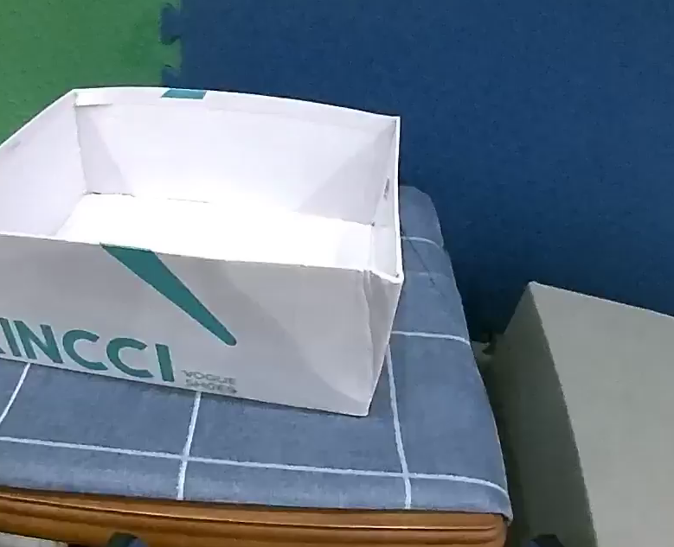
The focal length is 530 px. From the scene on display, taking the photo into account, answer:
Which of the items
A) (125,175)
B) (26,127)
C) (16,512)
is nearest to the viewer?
(16,512)

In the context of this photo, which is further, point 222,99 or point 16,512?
point 222,99

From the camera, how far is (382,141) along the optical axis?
0.418 metres

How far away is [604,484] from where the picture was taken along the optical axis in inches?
12.68

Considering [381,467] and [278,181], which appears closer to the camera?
[381,467]

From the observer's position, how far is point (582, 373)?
0.395 m

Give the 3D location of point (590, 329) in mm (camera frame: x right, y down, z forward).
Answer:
(223, 41, 431)

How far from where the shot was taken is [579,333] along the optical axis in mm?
426

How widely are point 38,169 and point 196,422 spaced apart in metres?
0.235

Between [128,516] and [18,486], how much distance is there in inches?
2.81

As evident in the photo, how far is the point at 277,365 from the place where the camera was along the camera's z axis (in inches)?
11.44

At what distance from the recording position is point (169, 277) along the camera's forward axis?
26.2 centimetres

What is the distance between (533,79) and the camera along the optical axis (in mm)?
480

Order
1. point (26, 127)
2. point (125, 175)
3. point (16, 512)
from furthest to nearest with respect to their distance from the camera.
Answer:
point (125, 175), point (26, 127), point (16, 512)

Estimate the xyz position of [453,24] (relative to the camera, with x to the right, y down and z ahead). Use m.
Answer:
(0.108, -0.244, 0.464)

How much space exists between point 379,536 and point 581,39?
45.8cm

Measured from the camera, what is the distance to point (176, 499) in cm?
25.4

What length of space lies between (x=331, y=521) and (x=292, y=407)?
73 millimetres

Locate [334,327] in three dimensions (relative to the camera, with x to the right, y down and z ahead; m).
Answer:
(-0.001, 0.027, 0.271)

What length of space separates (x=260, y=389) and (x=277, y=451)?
0.130 feet

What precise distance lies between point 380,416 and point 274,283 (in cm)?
11.0

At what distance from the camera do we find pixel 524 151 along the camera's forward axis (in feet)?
1.763

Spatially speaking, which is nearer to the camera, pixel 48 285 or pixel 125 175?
pixel 48 285
